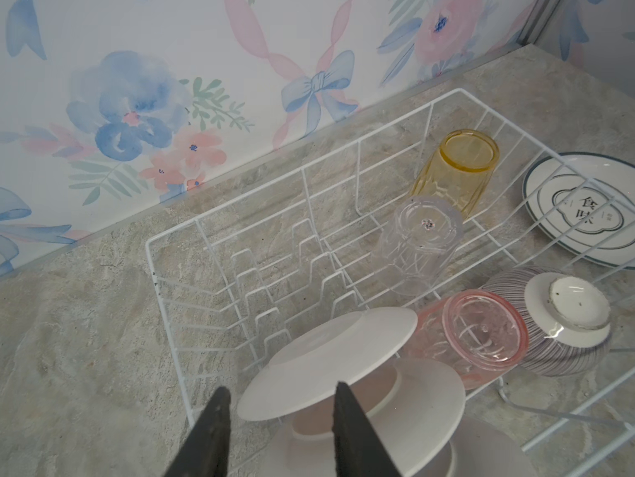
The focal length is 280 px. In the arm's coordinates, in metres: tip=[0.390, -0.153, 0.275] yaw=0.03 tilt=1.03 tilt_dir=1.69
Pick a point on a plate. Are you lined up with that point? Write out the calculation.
Plate: at (345, 347)
Spot straight below the gripper: (296, 414)
Offset right in the picture ≈ 0.038 m
Offset up in the picture ≈ 0.040 m
Picture right, in the arm's axes = (cos(yaw), sin(yaw)) = (cos(0.03), sin(0.03)) = (1.000, 0.030)
Picture up, in the arm's axes = (-sin(yaw), cos(yaw)) = (-0.030, 1.000)
Move = offset right × picture right + offset up × picture up = 0.038 × (1.000, 0.030) + 0.040 × (-0.030, 1.000) = (0.037, 0.041) m
New position = tip + move = (0.390, -0.153) + (0.037, 0.041) = (0.427, -0.112) m
Length of the move = √(0.037² + 0.041²) = 0.055 m
Lined up (within 0.02 m)? 0.055 ≥ 0.02, so no
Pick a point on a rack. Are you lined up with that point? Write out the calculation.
Rack: at (259, 269)
Spot straight below the gripper: (296, 414)
Offset right in the picture ≈ -0.057 m
Offset up in the picture ≈ 0.177 m
Picture right, in the arm's axes = (cos(yaw), sin(yaw)) = (cos(0.03), sin(0.03)) = (1.000, 0.030)
Picture up, in the arm's axes = (-sin(yaw), cos(yaw)) = (-0.030, 1.000)
Move = offset right × picture right + offset up × picture up = -0.057 × (1.000, 0.030) + 0.177 × (-0.030, 1.000) = (-0.062, 0.175) m
New position = tip + move = (0.390, -0.153) + (-0.062, 0.175) = (0.328, 0.022) m
Length of the move = √((-0.062)² + 0.175²) = 0.186 m
Lined up (within 0.02 m)? 0.186 ≥ 0.02, so no
